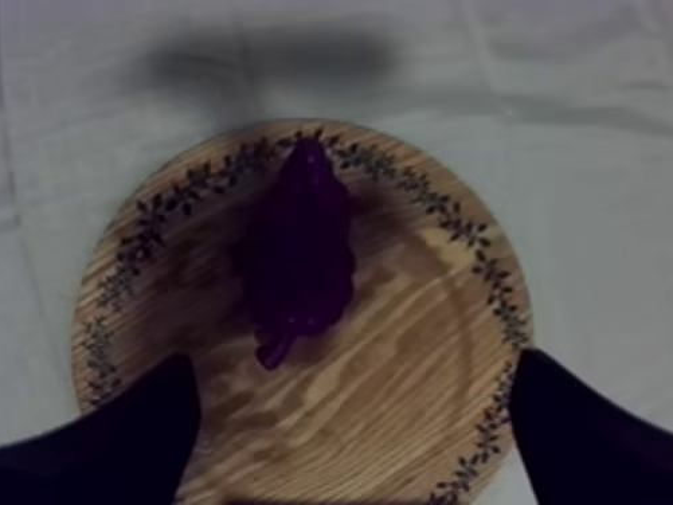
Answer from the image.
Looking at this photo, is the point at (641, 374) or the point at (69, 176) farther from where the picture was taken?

point at (641, 374)

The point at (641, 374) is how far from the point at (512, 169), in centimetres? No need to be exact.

21

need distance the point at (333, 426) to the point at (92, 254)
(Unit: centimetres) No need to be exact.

19

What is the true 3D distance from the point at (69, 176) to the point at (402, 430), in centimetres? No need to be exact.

27

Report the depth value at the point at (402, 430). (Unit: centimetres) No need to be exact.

33

